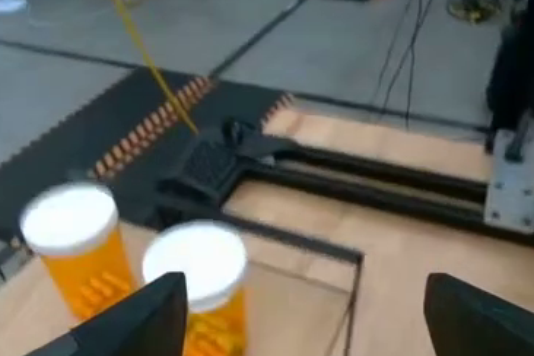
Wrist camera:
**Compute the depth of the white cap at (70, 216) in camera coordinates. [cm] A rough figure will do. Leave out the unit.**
23

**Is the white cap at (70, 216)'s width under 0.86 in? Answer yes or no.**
no

